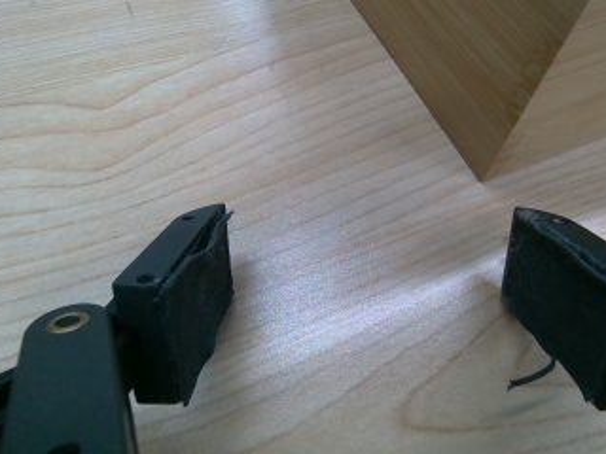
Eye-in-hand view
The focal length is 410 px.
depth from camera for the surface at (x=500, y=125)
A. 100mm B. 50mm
A. 100mm
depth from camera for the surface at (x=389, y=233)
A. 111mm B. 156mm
A. 111mm
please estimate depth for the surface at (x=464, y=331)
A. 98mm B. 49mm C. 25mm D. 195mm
A. 98mm
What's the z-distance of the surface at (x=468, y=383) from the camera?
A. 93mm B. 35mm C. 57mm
A. 93mm
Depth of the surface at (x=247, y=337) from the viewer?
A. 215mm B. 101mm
B. 101mm
